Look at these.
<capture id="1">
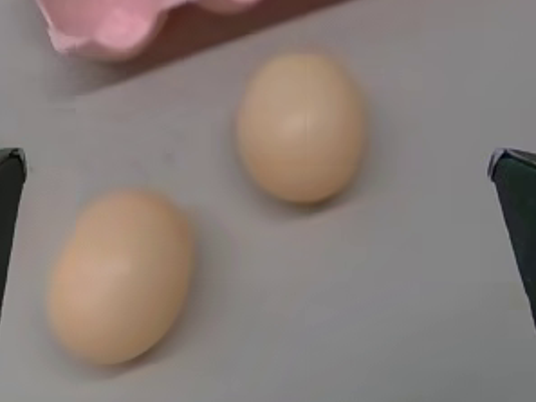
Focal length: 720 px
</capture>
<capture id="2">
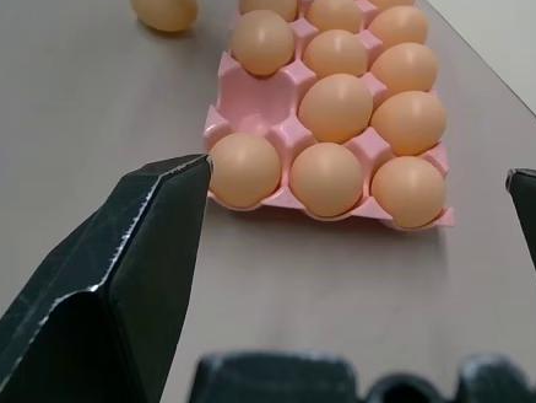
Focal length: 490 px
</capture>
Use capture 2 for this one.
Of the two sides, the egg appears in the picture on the right.
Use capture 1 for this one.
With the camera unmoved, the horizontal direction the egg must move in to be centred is right.
